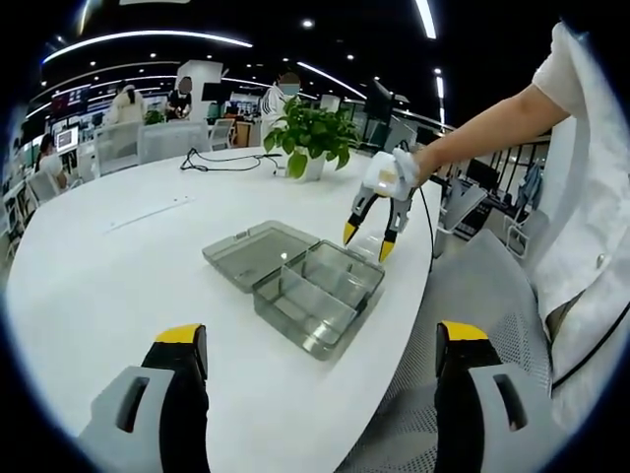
Report the depth value at the point at column 448, row 84.

2.94 m.

Along the viewing direction, how far away is the point at column 428, row 91?

3.57 m.

Roughly how far is the point at column 243, row 134 from the point at column 491, row 169 in the actual scene?

4.95 m.

How much further away from here is the point at column 491, row 169 than the point at column 305, row 167?

1.69 m.

From where this photo was taken, how far away is the point at column 250, row 269?

0.27 m.

